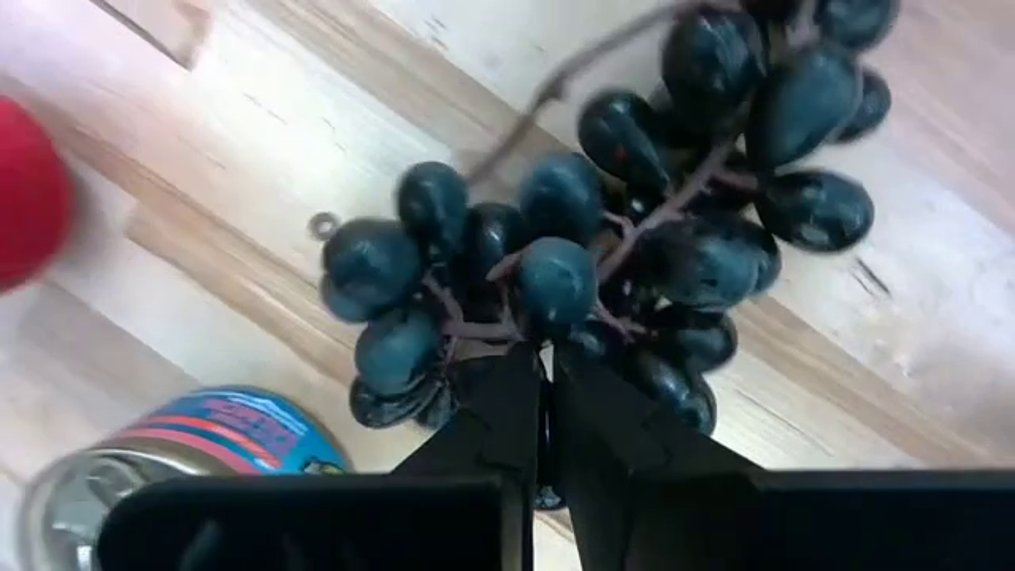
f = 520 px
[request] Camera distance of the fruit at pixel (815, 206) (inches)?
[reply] 3.8
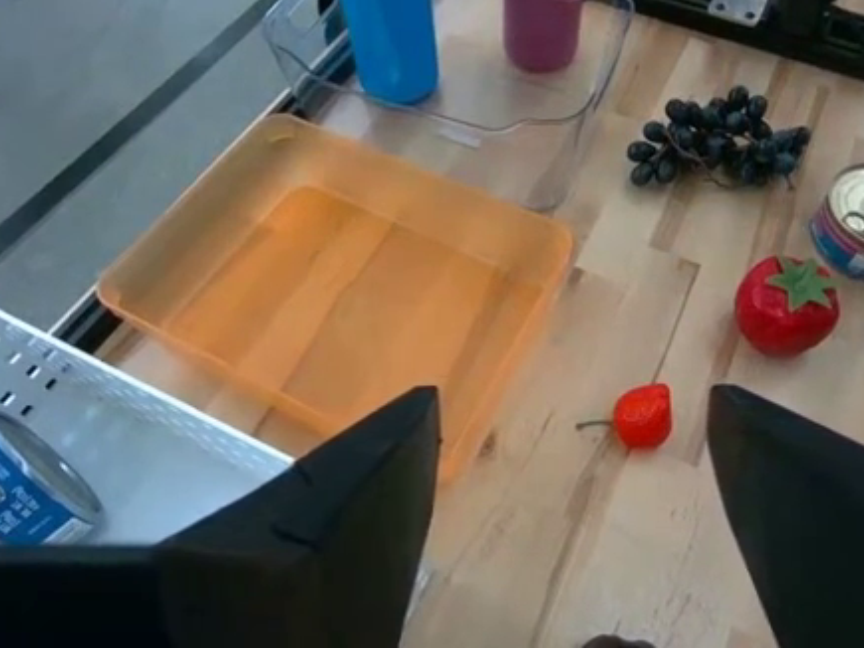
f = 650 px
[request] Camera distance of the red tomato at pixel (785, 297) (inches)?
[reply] 16.2
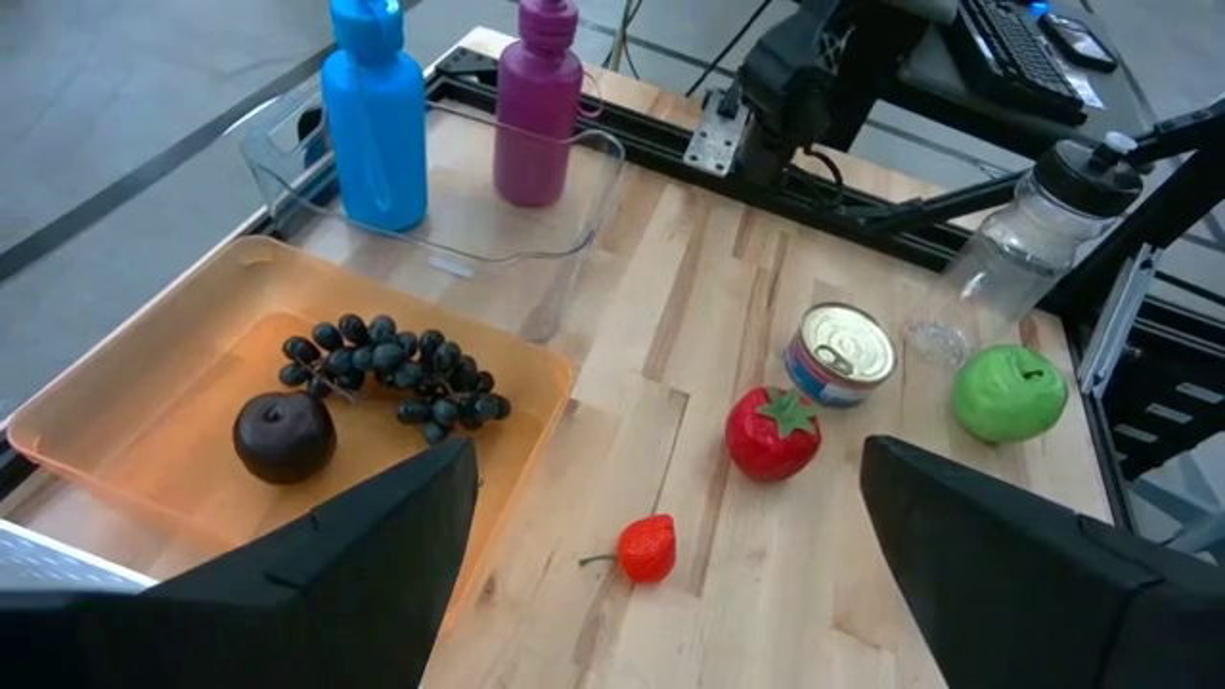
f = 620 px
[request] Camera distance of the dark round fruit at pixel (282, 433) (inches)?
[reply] 14.1
